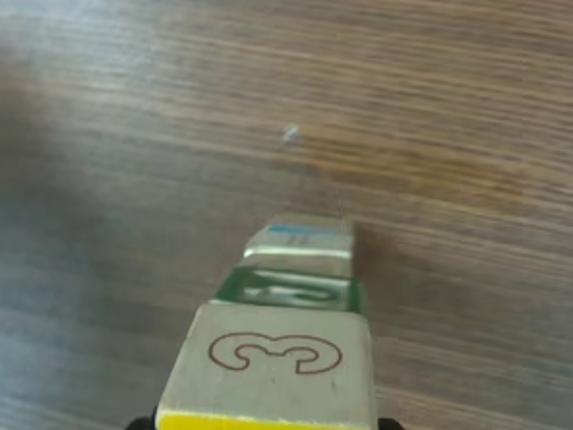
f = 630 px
Prompt: Where along the depth axis is point (33, 140), counting from the camera?
Options: 9.7 inches | 19.2 inches
Response: 9.7 inches

Prompt: From the viewpoint of this shot, is point (486, 214) under 5 inches away?
Options: Yes | No
Response: No

Prompt: Calculate the distance from point (357, 212) to point (486, 214).
Options: 1.8 inches | 1.1 inches
Response: 1.8 inches

Prompt: At what distance from the camera does point (310, 339) appear?
Options: 7.3 inches | 4.0 inches | 13.4 inches | 24.5 inches
Response: 4.0 inches

Prompt: I want to know how far point (74, 12) is from the camera.
Options: 15.9 inches | 9.3 inches | 27.2 inches | 46.6 inches
Response: 9.3 inches

Prompt: Estimate the true distance between point (33, 140) and point (105, 398).
Options: 4.3 inches | 8.3 inches | 15.7 inches
Response: 4.3 inches

